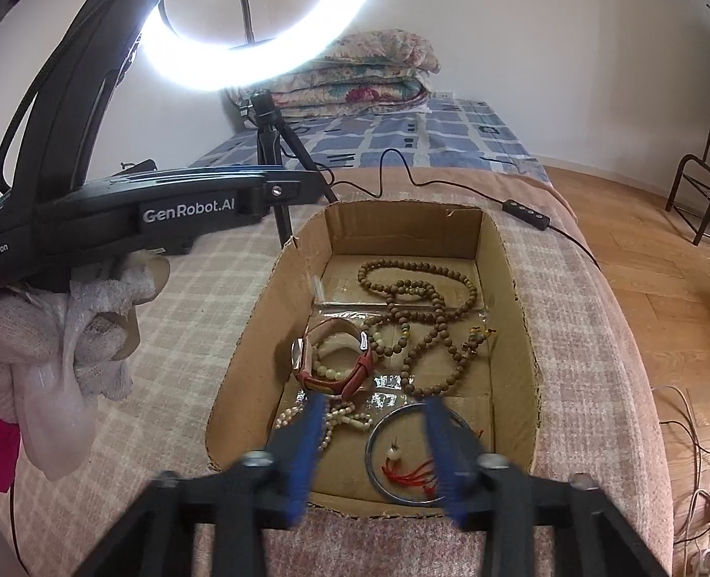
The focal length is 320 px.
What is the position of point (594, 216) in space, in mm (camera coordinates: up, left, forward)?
(318, -957, 991)

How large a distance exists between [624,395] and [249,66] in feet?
1.536

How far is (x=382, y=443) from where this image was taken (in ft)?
0.613

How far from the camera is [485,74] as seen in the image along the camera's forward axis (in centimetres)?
116.3

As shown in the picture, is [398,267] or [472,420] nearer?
[472,420]

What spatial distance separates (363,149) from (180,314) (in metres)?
0.559

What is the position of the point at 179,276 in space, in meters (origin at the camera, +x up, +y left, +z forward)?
(0.020, 0.232, 0.376)

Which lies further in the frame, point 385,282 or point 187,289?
point 187,289

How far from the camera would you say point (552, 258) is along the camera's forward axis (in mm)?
313

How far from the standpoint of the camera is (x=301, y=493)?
66 mm

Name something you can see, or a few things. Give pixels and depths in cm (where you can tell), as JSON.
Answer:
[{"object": "checked blanket", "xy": [187, 350], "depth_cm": 27.7}, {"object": "bangle", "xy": [376, 466]}]

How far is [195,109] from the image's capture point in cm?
87.9

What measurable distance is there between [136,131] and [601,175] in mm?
2058

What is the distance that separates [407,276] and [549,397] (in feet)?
0.560

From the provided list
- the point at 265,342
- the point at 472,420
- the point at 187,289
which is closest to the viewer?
the point at 472,420

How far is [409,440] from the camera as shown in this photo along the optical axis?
0.609 ft

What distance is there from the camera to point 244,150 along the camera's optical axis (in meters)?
0.863

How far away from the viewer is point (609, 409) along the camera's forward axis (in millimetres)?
174
